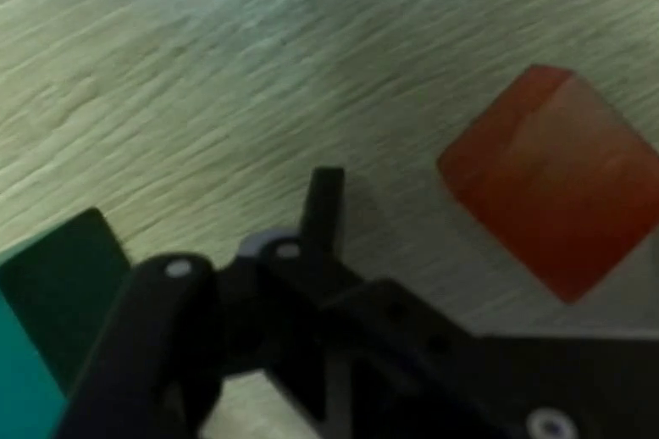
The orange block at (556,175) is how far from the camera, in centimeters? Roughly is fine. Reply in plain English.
Along the camera's viewing axis, the orange block at (556,175) is 14 cm out.

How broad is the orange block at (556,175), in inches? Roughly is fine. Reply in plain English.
The width of the orange block at (556,175) is 2 in.

